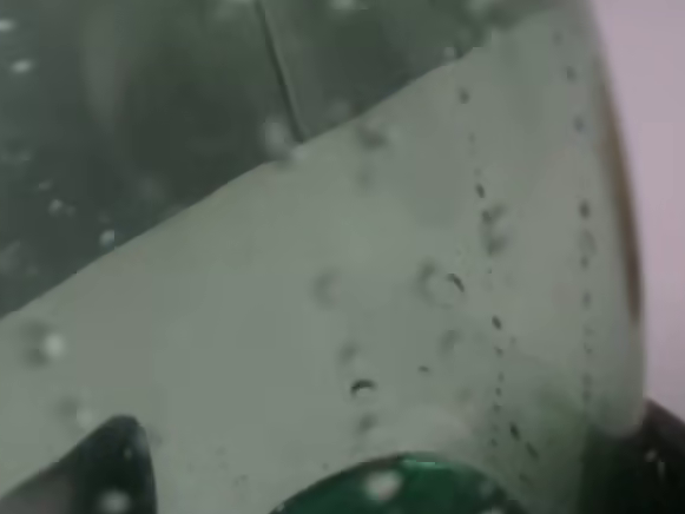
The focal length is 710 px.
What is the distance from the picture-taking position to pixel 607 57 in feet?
1.283

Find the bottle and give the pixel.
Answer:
(317, 267)

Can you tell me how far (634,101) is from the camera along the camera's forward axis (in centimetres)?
35.4

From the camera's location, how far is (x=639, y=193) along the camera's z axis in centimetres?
30.1

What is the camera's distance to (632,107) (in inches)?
13.78

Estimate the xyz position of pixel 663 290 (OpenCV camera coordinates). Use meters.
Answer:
(0.113, 0.012, 0.256)

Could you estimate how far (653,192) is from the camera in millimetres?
298

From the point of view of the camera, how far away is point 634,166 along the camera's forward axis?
12.42 inches

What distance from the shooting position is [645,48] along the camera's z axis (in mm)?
392

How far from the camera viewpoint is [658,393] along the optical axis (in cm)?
22.4
